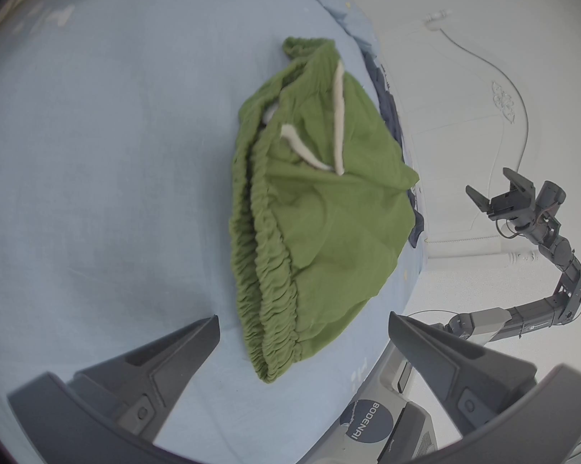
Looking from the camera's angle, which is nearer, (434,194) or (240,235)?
(240,235)

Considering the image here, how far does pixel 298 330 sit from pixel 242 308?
0.04 metres

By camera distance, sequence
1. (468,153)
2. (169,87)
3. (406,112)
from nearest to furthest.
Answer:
(169,87) < (468,153) < (406,112)

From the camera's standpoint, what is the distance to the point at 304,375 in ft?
0.46

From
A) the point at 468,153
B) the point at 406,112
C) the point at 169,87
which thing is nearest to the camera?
the point at 169,87

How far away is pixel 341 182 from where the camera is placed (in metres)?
0.15

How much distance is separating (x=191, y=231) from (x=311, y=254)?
0.234ft

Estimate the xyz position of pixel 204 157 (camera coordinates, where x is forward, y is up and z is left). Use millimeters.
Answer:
(101, 44, 52)

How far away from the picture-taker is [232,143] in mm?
116

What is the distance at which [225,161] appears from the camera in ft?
0.37

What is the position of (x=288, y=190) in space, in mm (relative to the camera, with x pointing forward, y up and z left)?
(121, 27, 2)

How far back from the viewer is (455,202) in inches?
25.06

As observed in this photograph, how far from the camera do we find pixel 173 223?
0.09 m

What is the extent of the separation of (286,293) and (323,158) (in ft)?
0.32

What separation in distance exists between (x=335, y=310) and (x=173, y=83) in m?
0.19

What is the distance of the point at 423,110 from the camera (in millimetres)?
673

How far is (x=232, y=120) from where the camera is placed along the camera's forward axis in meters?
0.12

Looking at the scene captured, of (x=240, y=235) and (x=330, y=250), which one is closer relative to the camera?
(x=240, y=235)

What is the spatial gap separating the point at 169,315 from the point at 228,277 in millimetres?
39

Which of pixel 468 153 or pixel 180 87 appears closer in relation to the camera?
pixel 180 87

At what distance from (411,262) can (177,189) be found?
0.63 meters

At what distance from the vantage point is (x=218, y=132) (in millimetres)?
108

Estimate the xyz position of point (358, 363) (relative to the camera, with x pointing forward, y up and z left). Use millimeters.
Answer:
(214, -182, -90)
